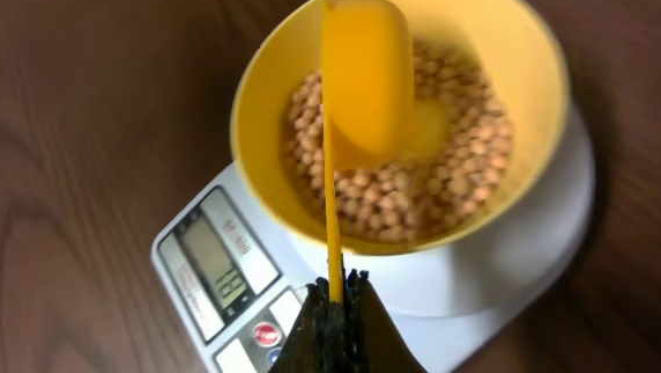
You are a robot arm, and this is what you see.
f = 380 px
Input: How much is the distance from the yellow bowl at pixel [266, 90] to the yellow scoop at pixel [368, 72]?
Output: The direct distance between the yellow bowl at pixel [266, 90] and the yellow scoop at pixel [368, 72] works out to 56 mm.
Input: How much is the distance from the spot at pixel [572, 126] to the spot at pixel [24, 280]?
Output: The direct distance between the spot at pixel [572, 126] and the spot at pixel [24, 280] works out to 344 mm.
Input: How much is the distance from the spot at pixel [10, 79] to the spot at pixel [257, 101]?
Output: The direct distance between the spot at pixel [10, 79] and the spot at pixel [257, 101] works out to 329 mm.
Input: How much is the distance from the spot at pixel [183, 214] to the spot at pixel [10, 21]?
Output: The direct distance between the spot at pixel [183, 214] and the spot at pixel [10, 21] works out to 341 mm.
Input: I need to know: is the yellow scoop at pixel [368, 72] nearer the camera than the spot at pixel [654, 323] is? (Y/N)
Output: Y
